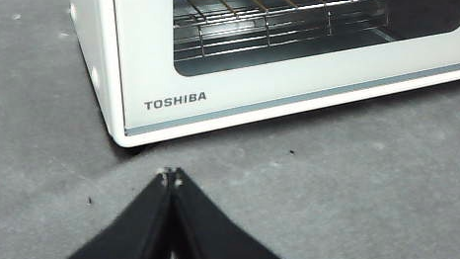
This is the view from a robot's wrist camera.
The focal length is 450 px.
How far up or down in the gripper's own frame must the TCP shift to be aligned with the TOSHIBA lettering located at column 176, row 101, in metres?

Down: 0.037 metres

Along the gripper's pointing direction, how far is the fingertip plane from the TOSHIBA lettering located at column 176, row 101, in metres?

0.168 metres

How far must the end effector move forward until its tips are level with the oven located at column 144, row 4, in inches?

5.8 inches

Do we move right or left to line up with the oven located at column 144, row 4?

Left

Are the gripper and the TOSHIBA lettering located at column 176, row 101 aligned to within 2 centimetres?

No

